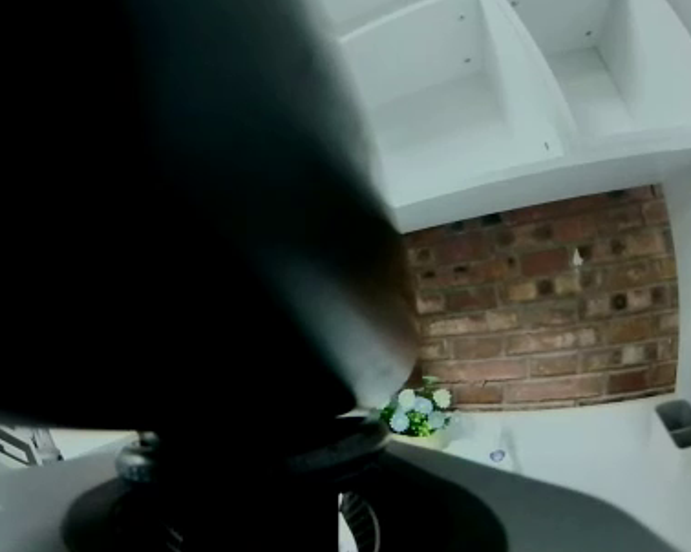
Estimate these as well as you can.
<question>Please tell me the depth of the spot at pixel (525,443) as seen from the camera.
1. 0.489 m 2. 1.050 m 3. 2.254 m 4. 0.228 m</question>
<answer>1</answer>
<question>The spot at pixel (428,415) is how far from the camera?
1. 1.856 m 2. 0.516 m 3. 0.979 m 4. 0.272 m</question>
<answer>2</answer>
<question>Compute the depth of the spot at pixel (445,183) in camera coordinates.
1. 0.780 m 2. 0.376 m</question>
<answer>2</answer>
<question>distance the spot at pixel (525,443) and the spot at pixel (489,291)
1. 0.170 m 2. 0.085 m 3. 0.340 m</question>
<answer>3</answer>
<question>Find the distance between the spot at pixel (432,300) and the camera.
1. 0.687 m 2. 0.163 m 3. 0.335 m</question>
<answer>1</answer>
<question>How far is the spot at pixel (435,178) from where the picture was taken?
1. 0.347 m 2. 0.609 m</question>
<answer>2</answer>
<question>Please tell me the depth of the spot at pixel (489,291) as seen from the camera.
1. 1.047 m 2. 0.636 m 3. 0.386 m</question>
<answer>2</answer>
